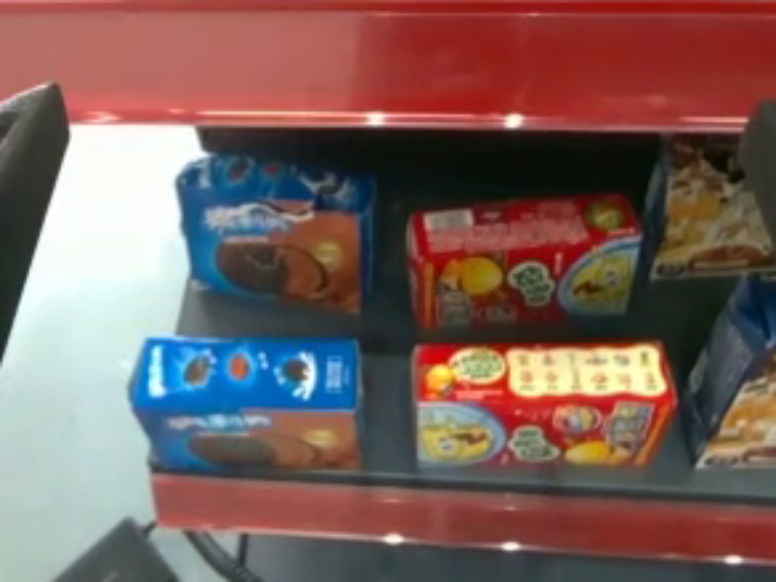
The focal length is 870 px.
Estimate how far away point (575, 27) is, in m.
0.248
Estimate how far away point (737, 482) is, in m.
0.533
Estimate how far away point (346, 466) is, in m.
0.547
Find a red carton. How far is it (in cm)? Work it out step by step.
Pixel: (522, 402)
Edges: (418, 403), (676, 403)
Size in the image = 676 - 418 = 258 px
Real size ≈ 14.8 cm
Distance from the camera = focal length × real size / size in the image = 870 × 14.8 / 258 = 49.9 cm
